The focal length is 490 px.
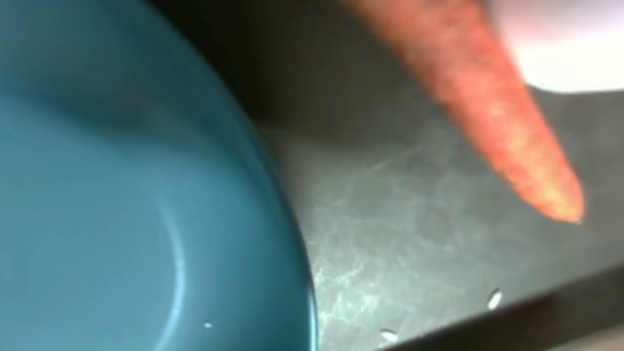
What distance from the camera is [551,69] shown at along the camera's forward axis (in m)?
0.132

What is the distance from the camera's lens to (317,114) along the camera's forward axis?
151 millimetres

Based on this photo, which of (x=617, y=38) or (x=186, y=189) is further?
(x=186, y=189)

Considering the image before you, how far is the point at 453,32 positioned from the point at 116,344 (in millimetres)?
145

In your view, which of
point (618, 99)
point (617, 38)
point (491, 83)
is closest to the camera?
point (617, 38)

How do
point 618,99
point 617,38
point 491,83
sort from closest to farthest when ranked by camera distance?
1. point 617,38
2. point 491,83
3. point 618,99

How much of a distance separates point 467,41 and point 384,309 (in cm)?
9.1

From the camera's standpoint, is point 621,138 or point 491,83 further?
point 621,138

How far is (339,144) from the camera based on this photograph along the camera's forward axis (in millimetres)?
154

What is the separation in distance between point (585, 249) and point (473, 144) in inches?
2.18

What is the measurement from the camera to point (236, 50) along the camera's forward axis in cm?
14.6

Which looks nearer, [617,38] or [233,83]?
[617,38]

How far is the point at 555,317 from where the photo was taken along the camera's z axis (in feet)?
0.555

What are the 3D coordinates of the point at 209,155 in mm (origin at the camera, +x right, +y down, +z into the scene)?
(-28, -5, 134)

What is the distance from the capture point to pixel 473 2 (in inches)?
4.98

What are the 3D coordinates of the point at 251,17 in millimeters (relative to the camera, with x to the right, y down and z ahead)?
(-18, -46, 144)

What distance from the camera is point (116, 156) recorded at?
0.149 m

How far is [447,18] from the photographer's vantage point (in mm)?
124

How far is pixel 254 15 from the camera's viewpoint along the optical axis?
0.144 meters

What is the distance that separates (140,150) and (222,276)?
46 millimetres

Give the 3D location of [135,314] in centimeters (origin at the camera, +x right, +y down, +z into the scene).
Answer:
(-6.0, 4.7, 16.2)

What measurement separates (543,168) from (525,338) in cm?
6.7

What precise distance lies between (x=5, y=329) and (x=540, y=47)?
187 mm
